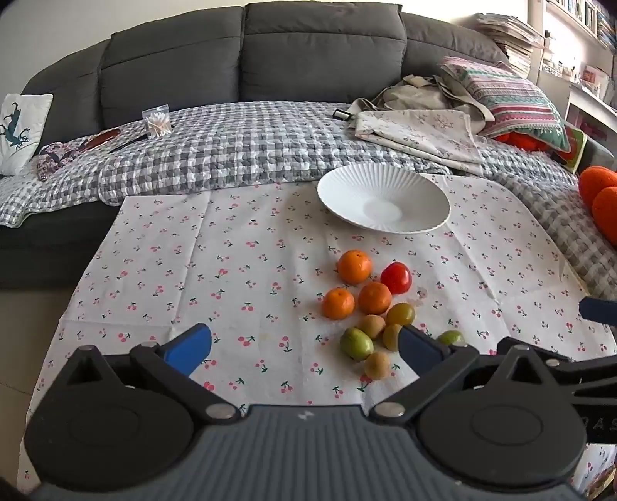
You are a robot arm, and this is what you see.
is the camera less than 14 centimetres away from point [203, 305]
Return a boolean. False
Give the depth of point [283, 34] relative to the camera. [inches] Looking through the camera, point [283, 34] is about 31.0 inches away.
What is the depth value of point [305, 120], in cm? In camera coordinates, point [305, 120] has a depth of 67.3 centimetres.
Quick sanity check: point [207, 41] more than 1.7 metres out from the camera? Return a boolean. False
